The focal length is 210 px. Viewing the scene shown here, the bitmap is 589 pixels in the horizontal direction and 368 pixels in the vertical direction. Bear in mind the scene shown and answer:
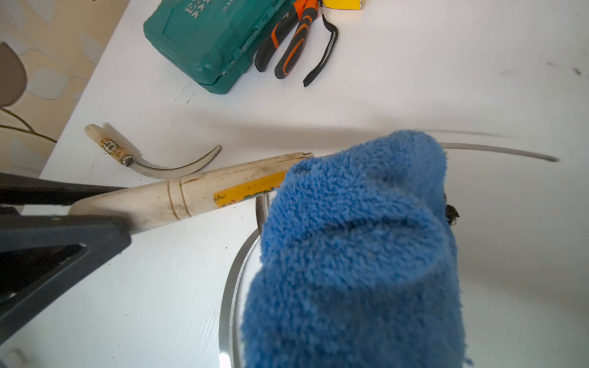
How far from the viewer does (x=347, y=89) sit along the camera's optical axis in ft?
0.851

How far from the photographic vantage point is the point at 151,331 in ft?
0.814

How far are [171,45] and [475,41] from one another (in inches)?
15.45

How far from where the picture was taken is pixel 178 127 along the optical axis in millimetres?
331

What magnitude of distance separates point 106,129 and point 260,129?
331 mm

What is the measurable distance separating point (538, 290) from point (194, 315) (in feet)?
1.063

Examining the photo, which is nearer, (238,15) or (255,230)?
(255,230)

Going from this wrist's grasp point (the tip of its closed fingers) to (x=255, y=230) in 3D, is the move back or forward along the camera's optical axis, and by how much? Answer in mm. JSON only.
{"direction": "forward", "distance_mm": 148}

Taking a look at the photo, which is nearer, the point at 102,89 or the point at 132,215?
the point at 132,215

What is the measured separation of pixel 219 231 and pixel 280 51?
0.835 ft

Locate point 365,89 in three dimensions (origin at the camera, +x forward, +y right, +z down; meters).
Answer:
(0.252, 0.081, -0.104)

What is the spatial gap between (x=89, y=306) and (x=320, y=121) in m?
0.395

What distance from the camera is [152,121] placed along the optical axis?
0.355m

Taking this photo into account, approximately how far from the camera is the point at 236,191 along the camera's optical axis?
14.4 centimetres

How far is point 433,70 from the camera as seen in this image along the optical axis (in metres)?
0.234

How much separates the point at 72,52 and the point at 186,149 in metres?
0.461

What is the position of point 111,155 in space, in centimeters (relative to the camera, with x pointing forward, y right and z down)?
(33.7, -30.7, -3.7)

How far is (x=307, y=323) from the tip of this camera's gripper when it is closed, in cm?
3.6

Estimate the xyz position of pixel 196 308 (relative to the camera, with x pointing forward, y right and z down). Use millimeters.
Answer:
(239, -119, 139)

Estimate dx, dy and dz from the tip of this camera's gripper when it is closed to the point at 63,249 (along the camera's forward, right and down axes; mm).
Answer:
(7, -118, -18)

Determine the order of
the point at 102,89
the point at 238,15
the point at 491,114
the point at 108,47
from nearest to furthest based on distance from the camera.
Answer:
the point at 491,114
the point at 238,15
the point at 102,89
the point at 108,47

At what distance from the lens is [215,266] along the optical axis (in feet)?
0.807

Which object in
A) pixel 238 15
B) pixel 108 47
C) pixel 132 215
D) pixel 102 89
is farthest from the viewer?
pixel 108 47

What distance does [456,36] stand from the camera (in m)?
0.238

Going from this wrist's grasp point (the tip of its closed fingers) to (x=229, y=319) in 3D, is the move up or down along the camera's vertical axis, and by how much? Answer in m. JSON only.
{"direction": "down", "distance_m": 0.091}

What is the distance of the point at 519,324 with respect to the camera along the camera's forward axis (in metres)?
0.159
